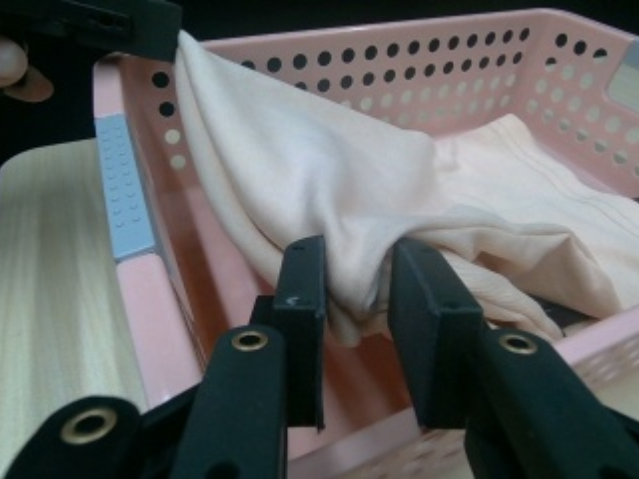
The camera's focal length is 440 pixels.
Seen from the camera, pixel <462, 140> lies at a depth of 30 centimetres.
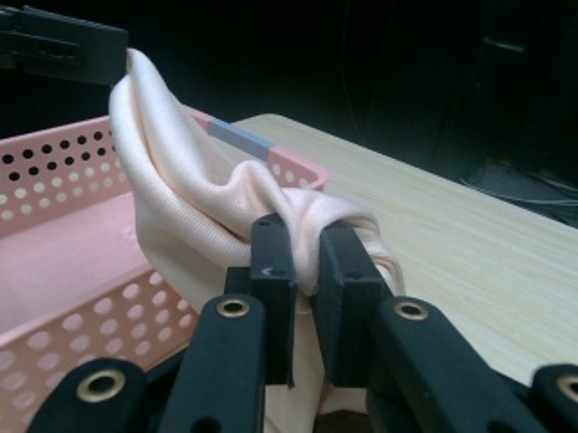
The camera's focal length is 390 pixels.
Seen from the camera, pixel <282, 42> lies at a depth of 142 centimetres.
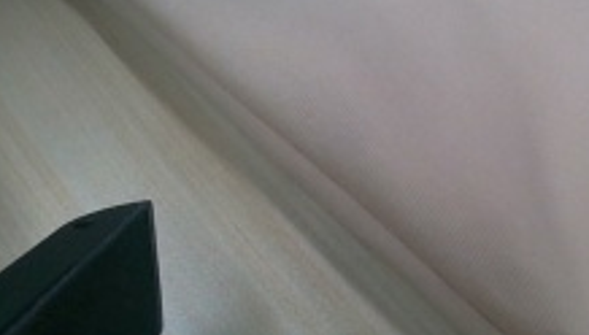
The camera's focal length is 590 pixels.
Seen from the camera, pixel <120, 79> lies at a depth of 14 centimetres.
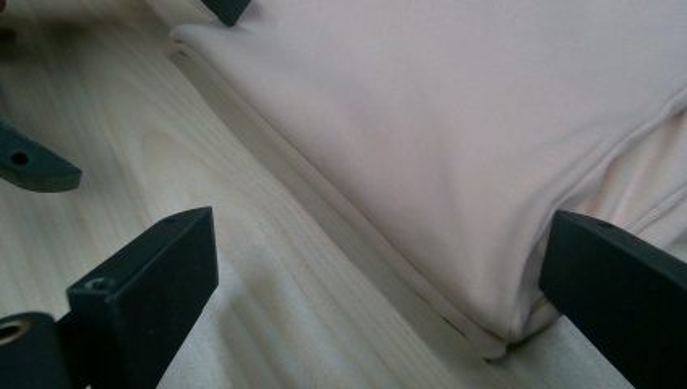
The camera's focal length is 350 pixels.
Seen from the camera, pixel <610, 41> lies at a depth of 13 centimetres.
